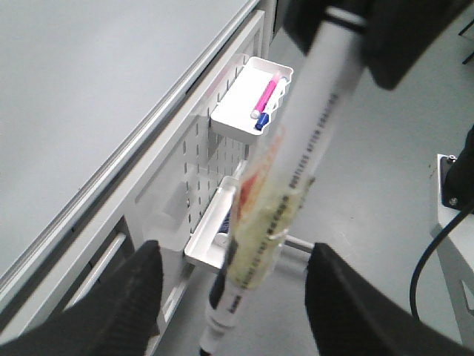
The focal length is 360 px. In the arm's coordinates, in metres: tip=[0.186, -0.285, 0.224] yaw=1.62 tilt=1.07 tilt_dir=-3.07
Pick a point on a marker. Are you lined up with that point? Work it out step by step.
Marker: at (296, 170)
Spot straight below the gripper: (236, 287)
Gap right in the picture ≈ 0.018 m
Gap up in the picture ≈ 0.017 m
Picture right, in the arm's axes = (cos(yaw), sin(yaw)) = (cos(1.62), sin(1.62)) = (-0.049, 0.999)
Picture up, in the arm's axes = (-sin(yaw), cos(yaw)) = (-0.999, -0.049)
Move = gap right × picture right + gap up × picture up = 0.018 × (-0.049, 0.999) + 0.017 × (-0.999, -0.049) = (-0.018, 0.017) m
Goal = tip + move = (0.186, -0.285) + (-0.018, 0.017) = (0.168, -0.268) m
Length of the move = √((-0.018)² + 0.017²) = 0.025 m
Lined up (within 0.02 m)? 0.025 ≥ 0.02, so no
